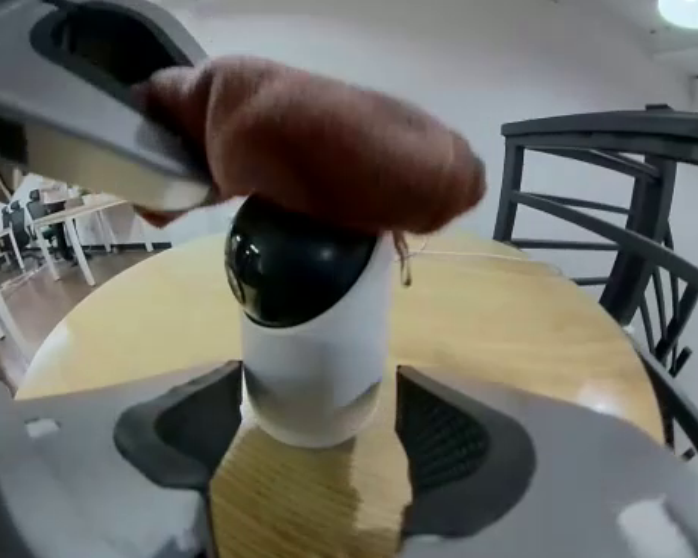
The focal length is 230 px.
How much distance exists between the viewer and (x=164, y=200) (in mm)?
68

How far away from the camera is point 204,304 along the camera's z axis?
199 mm

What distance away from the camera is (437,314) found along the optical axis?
0.622 ft

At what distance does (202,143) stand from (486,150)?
2.19 metres

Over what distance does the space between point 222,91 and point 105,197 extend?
275.3 centimetres

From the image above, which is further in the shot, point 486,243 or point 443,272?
point 486,243

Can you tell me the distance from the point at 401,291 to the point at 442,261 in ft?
0.31

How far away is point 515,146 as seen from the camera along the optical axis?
568mm

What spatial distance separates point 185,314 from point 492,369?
0.25m

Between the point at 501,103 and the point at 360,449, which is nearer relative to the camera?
the point at 360,449

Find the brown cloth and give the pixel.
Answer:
[323, 153]

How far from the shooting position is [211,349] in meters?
0.15

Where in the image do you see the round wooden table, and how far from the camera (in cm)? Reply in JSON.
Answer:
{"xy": [515, 319], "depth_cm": 17.9}

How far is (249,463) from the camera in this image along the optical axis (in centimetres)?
8.7

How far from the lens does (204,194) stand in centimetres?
7.6

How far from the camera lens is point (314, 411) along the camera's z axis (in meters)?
0.09

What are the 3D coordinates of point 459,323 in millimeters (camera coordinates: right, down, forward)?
(88, 36, 178)

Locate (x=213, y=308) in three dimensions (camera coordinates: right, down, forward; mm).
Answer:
(-128, 31, 195)

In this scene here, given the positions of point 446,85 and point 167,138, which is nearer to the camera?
point 167,138
